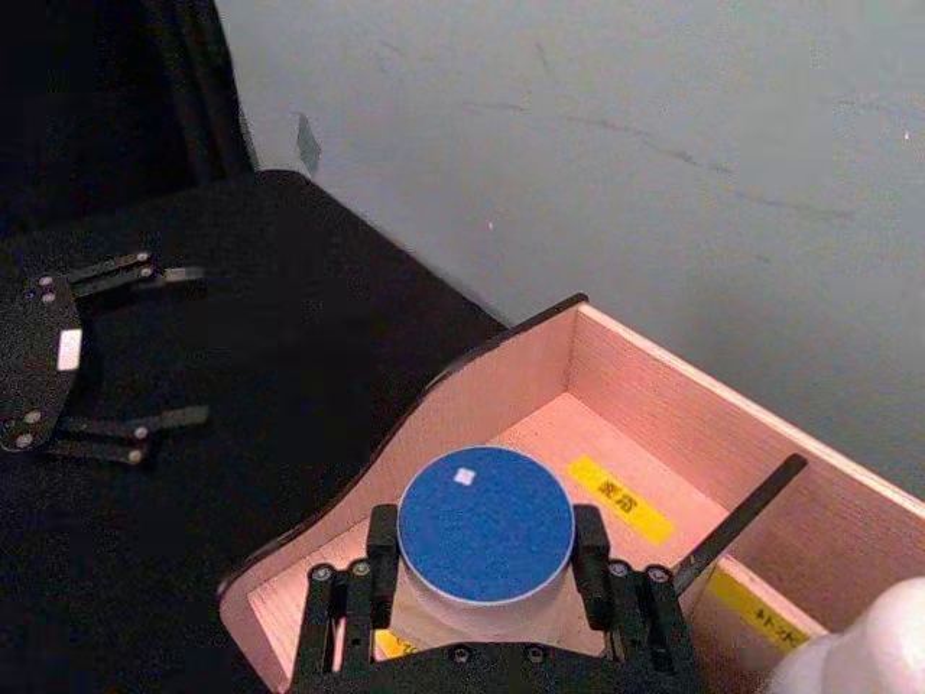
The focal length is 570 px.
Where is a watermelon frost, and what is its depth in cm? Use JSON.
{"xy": [484, 525], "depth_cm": 14.9}
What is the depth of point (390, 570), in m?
0.142
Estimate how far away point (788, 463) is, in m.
0.192
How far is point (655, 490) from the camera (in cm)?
24.3
